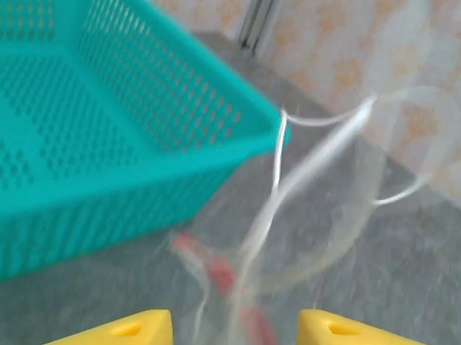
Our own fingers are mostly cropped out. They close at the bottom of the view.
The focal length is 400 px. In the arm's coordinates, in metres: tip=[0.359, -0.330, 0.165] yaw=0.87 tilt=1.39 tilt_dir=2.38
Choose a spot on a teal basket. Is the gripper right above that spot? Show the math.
Teal basket: pixel (76, 126)
Going straight down, the gripper lands: below the image
Gap right in the image ≈ -0.106 m
Gap up in the image ≈ 0.268 m
Image right, in the arm's axes = (cos(yaw), sin(yaw)) = (cos(0.87), sin(0.87)) = (0.645, 0.764)
Image up, in the arm's axes = (-sin(yaw), cos(yaw)) = (-0.764, 0.645)
Move = gap right × image right + gap up × image up = -0.106 × (0.645, 0.764) + 0.268 × (-0.764, 0.645) = (-0.273, 0.092) m
New position = tip + move = (0.359, -0.330) + (-0.273, 0.092) = (0.086, -0.238) m
Distance to move = √((-0.273)² + 0.092²) = 0.288 m
Lined up (within 0.02 m)? 0.288 ≥ 0.02, so no
